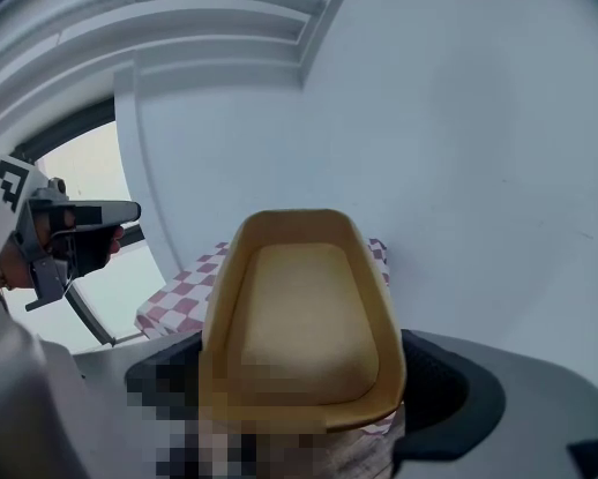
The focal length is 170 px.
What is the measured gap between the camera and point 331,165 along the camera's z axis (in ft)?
2.96

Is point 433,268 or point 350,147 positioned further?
point 350,147

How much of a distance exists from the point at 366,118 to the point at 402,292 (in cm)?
78.9

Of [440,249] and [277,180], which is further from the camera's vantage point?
[277,180]

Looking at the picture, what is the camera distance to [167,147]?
0.70m

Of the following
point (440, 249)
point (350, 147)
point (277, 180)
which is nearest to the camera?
point (440, 249)

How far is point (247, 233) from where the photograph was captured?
0.461 feet

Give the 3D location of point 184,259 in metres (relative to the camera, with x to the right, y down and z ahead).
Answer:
(-0.656, 0.107, 0.898)

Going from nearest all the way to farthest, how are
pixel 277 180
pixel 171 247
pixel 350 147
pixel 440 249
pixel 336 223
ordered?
pixel 336 223 < pixel 440 249 < pixel 350 147 < pixel 171 247 < pixel 277 180

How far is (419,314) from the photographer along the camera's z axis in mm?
644

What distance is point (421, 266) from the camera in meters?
0.60

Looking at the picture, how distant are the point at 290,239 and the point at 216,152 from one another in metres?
0.92

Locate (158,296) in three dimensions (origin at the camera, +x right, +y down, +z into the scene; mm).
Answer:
(-515, 201, 527)

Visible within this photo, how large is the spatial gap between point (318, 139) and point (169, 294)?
40.98 inches

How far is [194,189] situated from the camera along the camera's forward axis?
82.9 centimetres

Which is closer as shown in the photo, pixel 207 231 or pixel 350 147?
pixel 350 147

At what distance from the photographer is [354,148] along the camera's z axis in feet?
2.41

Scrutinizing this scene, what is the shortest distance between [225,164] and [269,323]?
0.96 metres

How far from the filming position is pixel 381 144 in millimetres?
613

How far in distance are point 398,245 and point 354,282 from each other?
67.0 centimetres

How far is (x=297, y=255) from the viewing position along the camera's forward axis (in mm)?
144

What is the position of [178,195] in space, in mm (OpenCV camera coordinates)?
(-623, -230, 798)

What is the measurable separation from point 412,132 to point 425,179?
0.17m
